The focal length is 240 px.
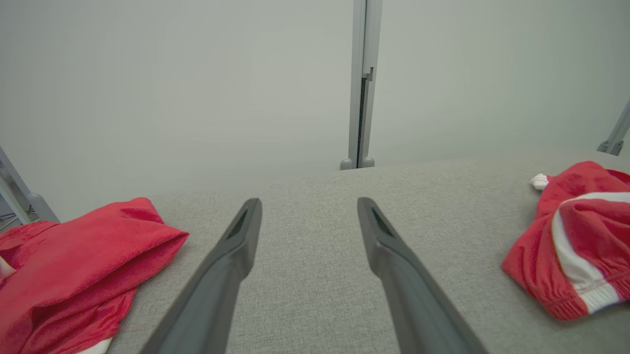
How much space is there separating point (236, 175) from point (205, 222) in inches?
17.62

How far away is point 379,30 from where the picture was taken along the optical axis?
0.60 metres

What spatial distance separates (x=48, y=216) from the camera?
0.70 m

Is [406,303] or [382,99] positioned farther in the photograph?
[382,99]

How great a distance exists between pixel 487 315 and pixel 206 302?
227 millimetres

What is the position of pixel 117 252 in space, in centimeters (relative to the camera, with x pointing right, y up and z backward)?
(-17.4, -5.6, -20.6)

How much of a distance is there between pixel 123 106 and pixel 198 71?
215 mm

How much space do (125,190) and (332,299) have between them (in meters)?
0.78

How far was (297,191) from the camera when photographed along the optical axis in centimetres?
37.9

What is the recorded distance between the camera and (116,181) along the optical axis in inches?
27.38

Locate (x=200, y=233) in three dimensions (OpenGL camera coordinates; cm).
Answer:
(-14.3, -5.6, -29.9)

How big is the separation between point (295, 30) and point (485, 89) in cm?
58.7

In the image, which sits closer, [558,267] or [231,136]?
[558,267]

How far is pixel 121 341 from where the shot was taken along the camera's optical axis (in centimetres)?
18.8

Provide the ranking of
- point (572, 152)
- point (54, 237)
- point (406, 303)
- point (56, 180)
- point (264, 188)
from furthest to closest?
point (56, 180) > point (572, 152) > point (264, 188) > point (54, 237) > point (406, 303)

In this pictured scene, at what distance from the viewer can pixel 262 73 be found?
614 mm

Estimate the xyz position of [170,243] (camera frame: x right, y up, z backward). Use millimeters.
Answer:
(-150, -57, -247)

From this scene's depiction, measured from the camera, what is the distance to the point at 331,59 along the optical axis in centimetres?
62.3

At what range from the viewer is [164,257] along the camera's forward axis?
24.0cm

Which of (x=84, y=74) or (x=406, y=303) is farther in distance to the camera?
(x=84, y=74)

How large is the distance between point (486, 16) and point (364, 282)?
0.78 m

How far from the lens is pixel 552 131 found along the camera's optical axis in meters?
0.83

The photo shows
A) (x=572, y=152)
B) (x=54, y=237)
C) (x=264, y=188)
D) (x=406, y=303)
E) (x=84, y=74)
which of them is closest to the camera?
(x=406, y=303)
